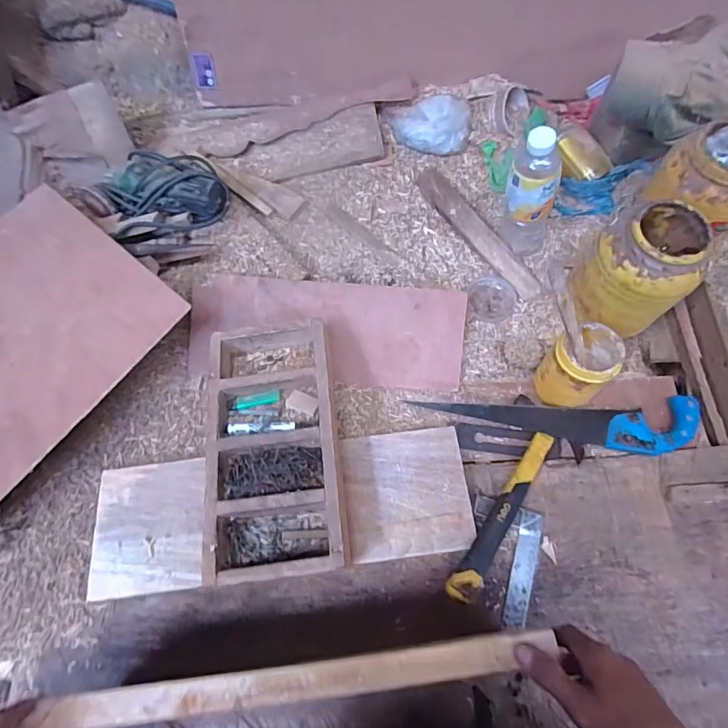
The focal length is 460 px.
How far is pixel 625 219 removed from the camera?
26.42 inches

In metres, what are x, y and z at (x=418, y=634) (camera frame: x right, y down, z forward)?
(0.076, 0.380, 0.651)

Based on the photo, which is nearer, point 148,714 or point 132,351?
point 148,714

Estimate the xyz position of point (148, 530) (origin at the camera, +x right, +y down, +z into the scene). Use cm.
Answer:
(-31.9, 24.7, 68.5)

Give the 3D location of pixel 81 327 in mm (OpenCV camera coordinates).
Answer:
(-422, -55, 693)

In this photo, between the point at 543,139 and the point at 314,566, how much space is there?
65.5cm

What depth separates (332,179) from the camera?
88.3cm

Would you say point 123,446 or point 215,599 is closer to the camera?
point 215,599

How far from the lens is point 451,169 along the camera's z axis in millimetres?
908

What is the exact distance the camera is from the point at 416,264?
2.799ft

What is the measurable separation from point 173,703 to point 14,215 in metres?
0.839

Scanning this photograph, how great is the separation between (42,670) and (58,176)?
0.817m

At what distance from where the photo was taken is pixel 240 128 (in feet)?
2.975

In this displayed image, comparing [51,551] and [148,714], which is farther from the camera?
[51,551]

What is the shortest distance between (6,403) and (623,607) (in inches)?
36.21

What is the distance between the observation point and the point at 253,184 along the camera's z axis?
0.854 meters

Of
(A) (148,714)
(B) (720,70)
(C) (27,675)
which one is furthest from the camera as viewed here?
(B) (720,70)

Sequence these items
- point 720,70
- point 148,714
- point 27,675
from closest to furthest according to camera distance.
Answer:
point 148,714
point 27,675
point 720,70

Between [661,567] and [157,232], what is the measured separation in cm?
95.0

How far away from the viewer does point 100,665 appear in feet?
2.131

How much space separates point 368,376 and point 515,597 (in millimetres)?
402

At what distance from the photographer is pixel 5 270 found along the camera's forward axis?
2.511 feet

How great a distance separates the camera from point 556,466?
2.404 ft
